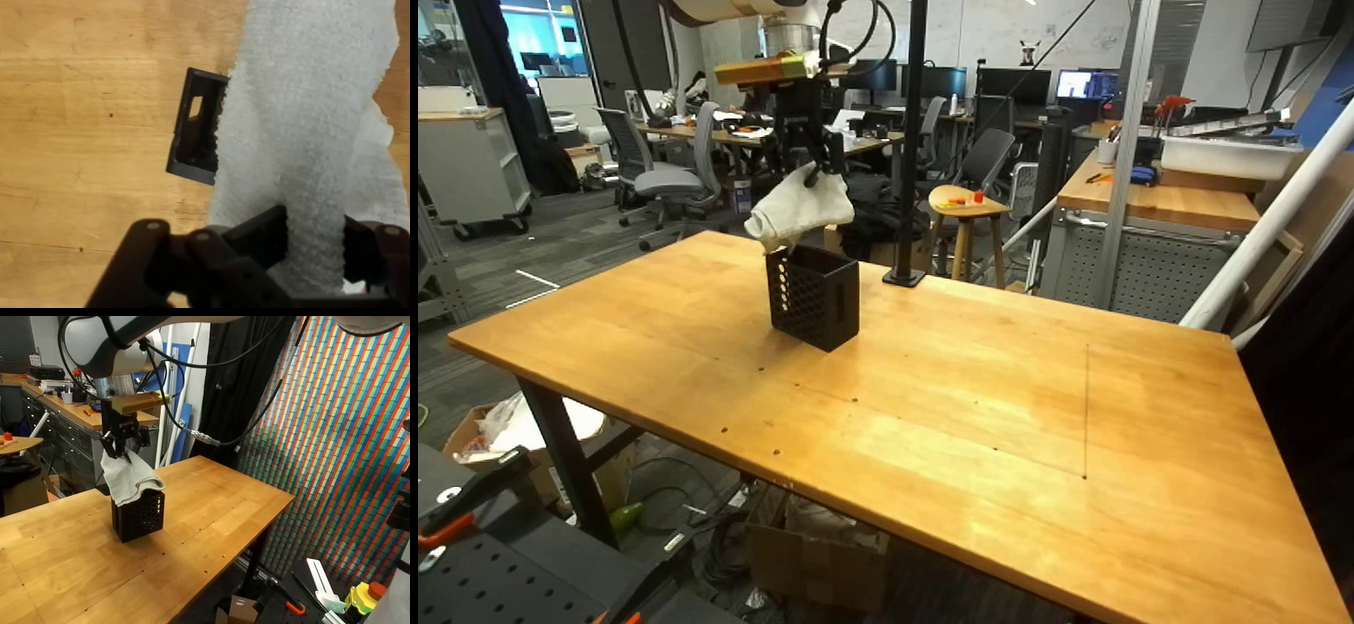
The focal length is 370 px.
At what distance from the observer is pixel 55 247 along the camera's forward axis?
0.459 meters

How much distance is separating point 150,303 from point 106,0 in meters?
0.373

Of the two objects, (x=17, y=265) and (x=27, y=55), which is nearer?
(x=27, y=55)

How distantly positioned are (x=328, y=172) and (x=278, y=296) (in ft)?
0.210

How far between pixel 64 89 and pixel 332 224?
0.364 metres

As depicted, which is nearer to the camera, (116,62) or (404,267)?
(404,267)

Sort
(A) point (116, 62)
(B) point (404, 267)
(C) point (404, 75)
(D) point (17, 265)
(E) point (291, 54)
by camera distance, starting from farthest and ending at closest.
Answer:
1. (D) point (17, 265)
2. (A) point (116, 62)
3. (C) point (404, 75)
4. (E) point (291, 54)
5. (B) point (404, 267)

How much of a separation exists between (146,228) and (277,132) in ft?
0.202

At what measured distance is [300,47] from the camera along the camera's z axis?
138 millimetres

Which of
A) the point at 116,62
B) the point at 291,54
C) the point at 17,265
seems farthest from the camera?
the point at 17,265

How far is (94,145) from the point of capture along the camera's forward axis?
42.5cm

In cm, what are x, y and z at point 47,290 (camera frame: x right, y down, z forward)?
(-20.0, 17.4, 47.3)

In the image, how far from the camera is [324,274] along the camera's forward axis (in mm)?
133

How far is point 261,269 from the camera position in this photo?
0.315ft

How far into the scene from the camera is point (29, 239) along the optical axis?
0.463m

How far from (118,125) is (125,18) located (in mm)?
113

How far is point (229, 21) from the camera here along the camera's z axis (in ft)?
1.232

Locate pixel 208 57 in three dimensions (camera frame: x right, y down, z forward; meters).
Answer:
(0.004, -0.101, 0.386)

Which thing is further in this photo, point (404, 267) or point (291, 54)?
point (291, 54)

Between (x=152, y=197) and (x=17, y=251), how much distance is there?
7.60 inches

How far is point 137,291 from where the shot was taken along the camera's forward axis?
0.307ft

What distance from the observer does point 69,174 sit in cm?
43.8

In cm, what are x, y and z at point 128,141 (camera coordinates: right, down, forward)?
(-8.5, -1.4, 41.8)
